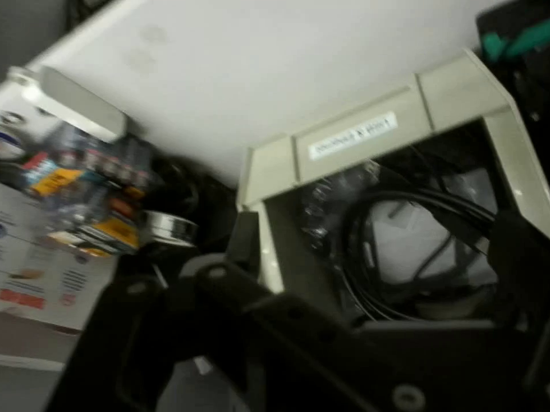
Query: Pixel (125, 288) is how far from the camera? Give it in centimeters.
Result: 10.4 cm
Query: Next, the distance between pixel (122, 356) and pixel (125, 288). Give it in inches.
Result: 0.9 in
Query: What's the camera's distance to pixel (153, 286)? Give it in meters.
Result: 0.106 m
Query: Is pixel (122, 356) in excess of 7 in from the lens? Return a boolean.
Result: False
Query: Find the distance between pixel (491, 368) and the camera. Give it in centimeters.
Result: 8.0 cm
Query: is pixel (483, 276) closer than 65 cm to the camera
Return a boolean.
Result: True
